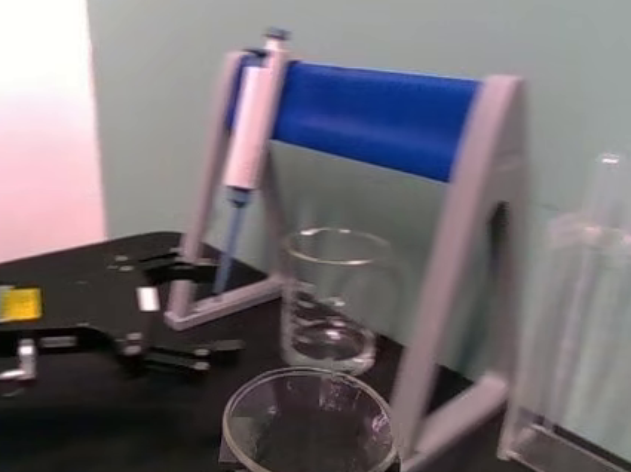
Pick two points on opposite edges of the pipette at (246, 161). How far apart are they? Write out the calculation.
Real span ≈ 3.1 cm
Edges: (228, 157), (263, 165)
Span in pixels = √((263 - 228)² + (165 - 157)²) = 36 px
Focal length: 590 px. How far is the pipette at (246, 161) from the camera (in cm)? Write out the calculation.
Depth = focal length · real span / span in pixels = 590 · 3.1 / 36 = 50.8 cm
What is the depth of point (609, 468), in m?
0.416
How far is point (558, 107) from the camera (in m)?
0.424
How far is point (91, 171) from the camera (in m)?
1.081
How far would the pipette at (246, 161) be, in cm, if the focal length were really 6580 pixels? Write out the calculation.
Depth = focal length · real span / span in pixels = 6580 · 3.1 / 36 = 566.6 cm
